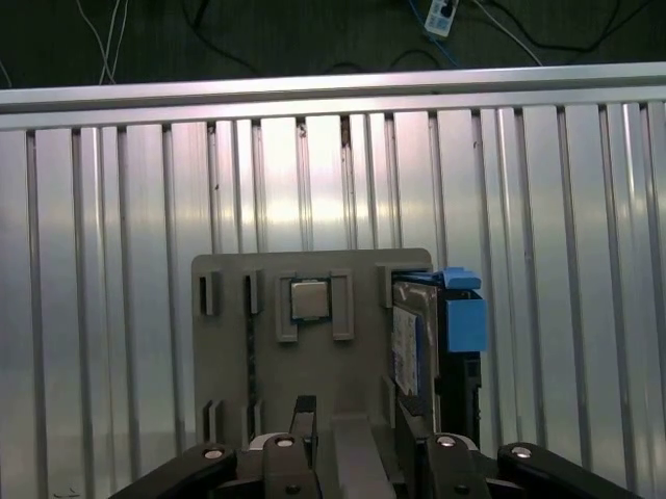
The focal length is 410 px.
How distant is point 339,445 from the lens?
29.3cm

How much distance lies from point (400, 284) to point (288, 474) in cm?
21.8

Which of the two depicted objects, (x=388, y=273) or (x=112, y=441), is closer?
(x=388, y=273)

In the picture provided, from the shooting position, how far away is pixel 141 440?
1.161 feet

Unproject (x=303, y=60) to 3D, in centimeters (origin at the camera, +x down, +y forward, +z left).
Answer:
(-58.1, 122.2, 8.3)

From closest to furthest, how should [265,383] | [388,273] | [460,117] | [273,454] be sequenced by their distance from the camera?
[273,454]
[388,273]
[265,383]
[460,117]

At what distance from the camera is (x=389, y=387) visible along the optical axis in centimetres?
33.5

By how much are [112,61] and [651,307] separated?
140.8 centimetres

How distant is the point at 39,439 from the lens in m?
0.352

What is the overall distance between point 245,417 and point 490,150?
0.314 meters

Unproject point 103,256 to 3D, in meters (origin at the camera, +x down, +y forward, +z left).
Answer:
(0.001, 0.361, 0.201)

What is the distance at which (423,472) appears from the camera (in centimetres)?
10.9

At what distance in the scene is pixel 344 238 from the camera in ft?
1.197

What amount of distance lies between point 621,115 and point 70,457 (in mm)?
580

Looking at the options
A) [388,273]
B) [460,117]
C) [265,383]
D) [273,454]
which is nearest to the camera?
[273,454]

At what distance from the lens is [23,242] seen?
35.7 centimetres

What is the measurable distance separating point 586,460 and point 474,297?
10.73 inches

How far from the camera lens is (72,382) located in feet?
1.159

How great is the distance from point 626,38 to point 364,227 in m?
1.402

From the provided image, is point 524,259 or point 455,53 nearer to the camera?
point 524,259

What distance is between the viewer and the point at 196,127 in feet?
1.202

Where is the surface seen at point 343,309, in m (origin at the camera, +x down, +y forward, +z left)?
(0.045, 0.348, -0.011)
